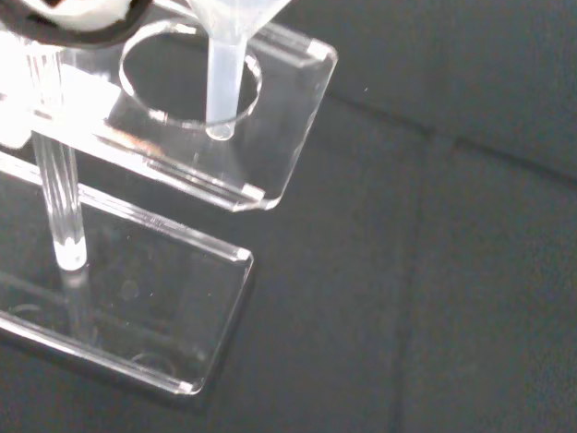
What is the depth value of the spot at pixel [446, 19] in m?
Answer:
0.565
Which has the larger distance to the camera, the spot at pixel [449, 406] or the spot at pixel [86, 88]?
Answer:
spot at pixel [449, 406]
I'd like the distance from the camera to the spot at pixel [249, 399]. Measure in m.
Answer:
0.327
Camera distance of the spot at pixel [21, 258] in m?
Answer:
0.333
